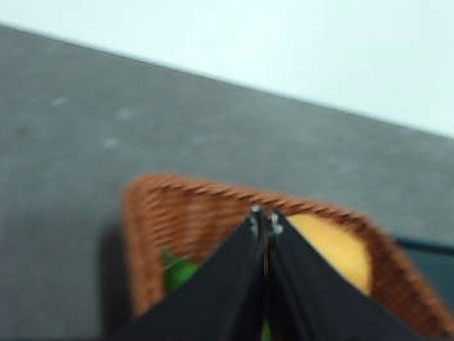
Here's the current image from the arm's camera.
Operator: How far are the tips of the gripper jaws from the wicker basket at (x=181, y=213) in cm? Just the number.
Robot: 26.3
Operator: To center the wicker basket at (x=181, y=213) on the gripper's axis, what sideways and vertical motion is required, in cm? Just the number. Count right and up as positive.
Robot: (-5.6, -12.7)
